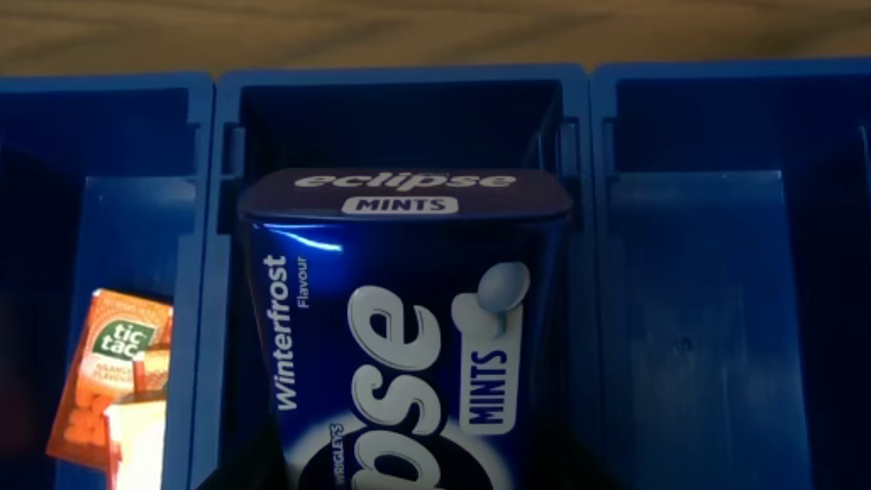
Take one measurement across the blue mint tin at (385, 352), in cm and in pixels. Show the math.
True span: about 3.2 cm
Endpoints: (265, 352), (532, 352)
Apparent span = 532 - 265 = 267 px
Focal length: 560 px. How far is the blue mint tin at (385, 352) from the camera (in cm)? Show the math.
Distance from the camera = focal length * true span / apparent span = 560 * 3.2 / 267 = 6.7 cm
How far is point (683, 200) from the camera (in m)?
0.215
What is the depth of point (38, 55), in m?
0.248
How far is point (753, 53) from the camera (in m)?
0.228
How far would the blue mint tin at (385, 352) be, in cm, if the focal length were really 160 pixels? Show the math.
Distance from the camera = focal length * true span / apparent span = 160 * 3.2 / 267 = 1.9 cm
